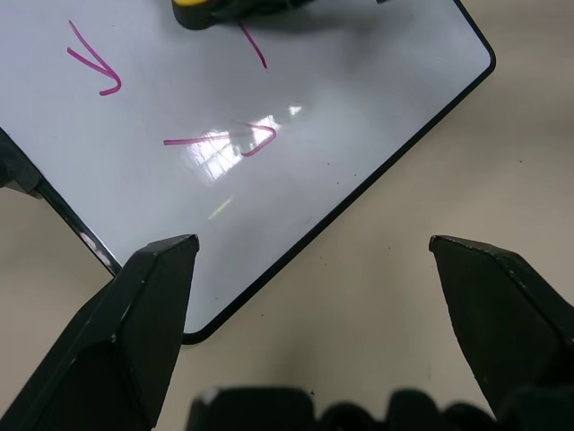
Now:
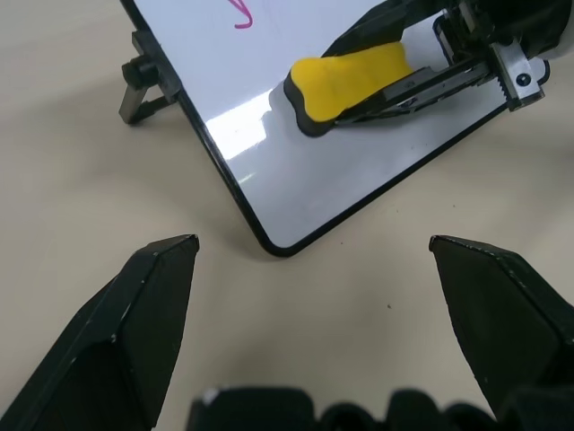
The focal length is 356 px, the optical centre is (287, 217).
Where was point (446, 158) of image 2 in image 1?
[384, 187]
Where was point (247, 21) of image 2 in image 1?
[114, 85]
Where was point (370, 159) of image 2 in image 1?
[291, 209]
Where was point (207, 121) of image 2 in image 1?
[83, 209]
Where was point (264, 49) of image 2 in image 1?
[143, 112]
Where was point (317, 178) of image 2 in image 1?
[227, 245]
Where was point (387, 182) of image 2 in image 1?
[314, 231]
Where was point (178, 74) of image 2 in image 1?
[40, 163]
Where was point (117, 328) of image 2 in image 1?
on the gripper
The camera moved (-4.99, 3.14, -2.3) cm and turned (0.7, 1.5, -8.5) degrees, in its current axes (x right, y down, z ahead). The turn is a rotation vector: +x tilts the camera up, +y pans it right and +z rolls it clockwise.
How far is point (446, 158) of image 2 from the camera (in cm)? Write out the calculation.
Same point in image 1: (384, 187)
Lens distortion: small
Corrected for the turn = (384, 187) rotated by (-0.7, -1.5, 8.5) degrees = (377, 205)
Disparity in x = 377 - 446 = -69 px
Pixels from centre = 377 - 287 = 90 px
Depth = (focal length · move right - pixels from centre · move ahead) / disparity = (356 · (-4.99) - 90 · (-2.3)) / (-69) = (-1776.44 - (-207)) / (-69) = -1569.44 / (-69) = 22.7 cm
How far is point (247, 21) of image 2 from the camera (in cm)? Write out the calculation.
Same point in image 1: (114, 85)
Lens distortion: small
Corrected for the turn = (114, 85) rotated by (-0.7, -1.5, 8.5) degrees = (125, 63)
Disparity in x = 125 - 247 = -122 px
Pixels from centre = 125 - 287 = -162 px
Depth = (focal length · move right - pixels from centre · move ahead) / disparity = (356 · (-4.99) - (-162) · (-2.3)) / (-122) = (-1776.44 - 372.6) / (-122) = -2149.04 / (-122) = 17.6 cm
